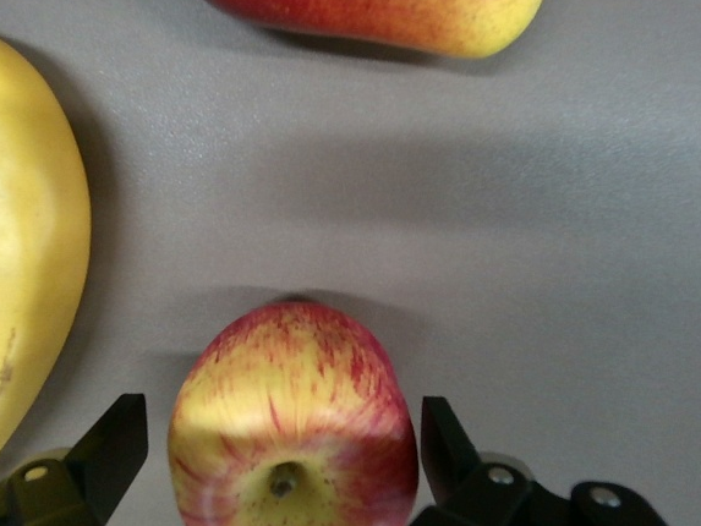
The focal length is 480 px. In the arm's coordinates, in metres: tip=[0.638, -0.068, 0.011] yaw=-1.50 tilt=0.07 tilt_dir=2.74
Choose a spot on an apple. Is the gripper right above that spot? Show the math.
Apple: at (291, 437)
Going straight down, the gripper lands at: (283, 423)
Offset right in the picture ≈ 0.007 m
Offset up in the picture ≈ 0.025 m (measured parallel to the ground, though from here the point appears below the landing spot)
Picture right, in the arm's axes = (cos(yaw), sin(yaw)) = (cos(-1.50), sin(-1.50)) = (0.071, -0.997)
Picture up, in the arm's axes = (-sin(yaw), cos(yaw)) = (0.997, 0.071)
Move = offset right * picture right + offset up * picture up = 0.007 * (0.071, -0.997) + 0.025 * (0.997, 0.071) = (0.025, -0.005) m
New position = tip + move = (0.638, -0.068) + (0.025, -0.005) = (0.663, -0.073) m
Distance to move = sqrt(0.025^2 + (-0.005)^2) = 0.025 m
Lined up (within 0.02 m)? 0.025 >= 0.02, so no
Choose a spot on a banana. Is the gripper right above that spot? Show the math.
Banana: at (4, 149)
Going straight down, the gripper lands at: (283, 423)
Offset right in the picture ≈ -0.077 m
Offset up in the picture ≈ 0.094 m
Picture right, in the arm's axes = (cos(yaw), sin(yaw)) = (cos(-1.50), sin(-1.50)) = (0.071, -0.997)
Picture up, in the arm's axes = (-sin(yaw), cos(yaw)) = (0.997, 0.071)
Move = offset right * picture right + offset up * picture up = -0.077 * (0.071, -0.997) + 0.094 * (0.997, 0.071) = (0.088, 0.083) m
New position = tip + move = (0.638, -0.068) + (0.088, 0.083) = (0.726, 0.015) m
Distance to move = sqrt(0.088^2 + 0.083^2) = 0.121 m
Lined up (within 0.02 m)? 0.121 >= 0.02, so no
